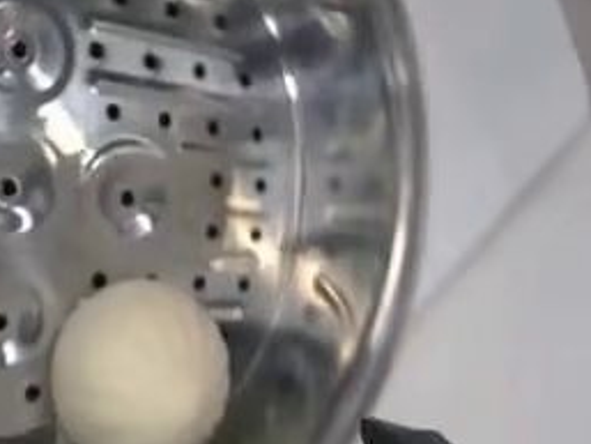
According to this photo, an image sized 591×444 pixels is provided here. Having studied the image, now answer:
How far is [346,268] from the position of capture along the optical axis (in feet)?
1.117

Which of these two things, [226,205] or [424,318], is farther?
[424,318]

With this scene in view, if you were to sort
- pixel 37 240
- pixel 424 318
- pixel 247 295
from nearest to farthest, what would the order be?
pixel 37 240 < pixel 247 295 < pixel 424 318

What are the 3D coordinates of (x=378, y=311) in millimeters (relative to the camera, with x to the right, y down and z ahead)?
(33, 38, 325)

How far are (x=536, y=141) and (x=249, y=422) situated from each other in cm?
48.4

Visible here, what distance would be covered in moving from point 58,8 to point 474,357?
1.358 ft

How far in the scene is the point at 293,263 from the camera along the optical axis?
1.157 feet

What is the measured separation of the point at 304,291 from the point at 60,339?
0.115m

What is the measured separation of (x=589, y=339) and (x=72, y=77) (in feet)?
1.364

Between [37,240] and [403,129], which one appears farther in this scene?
[403,129]

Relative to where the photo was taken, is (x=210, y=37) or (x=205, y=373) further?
(x=210, y=37)

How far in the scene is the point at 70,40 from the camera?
29.1cm

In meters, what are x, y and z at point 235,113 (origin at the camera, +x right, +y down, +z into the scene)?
(-0.028, -0.048, 0.345)

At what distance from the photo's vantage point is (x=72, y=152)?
0.293 metres

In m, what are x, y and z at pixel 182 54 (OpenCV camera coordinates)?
(-0.049, -0.072, 0.327)

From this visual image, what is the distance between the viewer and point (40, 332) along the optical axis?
285mm

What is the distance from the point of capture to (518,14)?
702mm

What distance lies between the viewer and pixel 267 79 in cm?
35.3

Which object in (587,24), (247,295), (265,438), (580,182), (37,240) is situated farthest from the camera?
(587,24)

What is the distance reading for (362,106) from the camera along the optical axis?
327 mm

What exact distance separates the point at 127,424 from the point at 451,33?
46.9cm

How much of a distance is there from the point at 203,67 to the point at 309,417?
15.6 cm

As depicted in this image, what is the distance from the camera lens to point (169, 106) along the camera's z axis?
1.058 ft
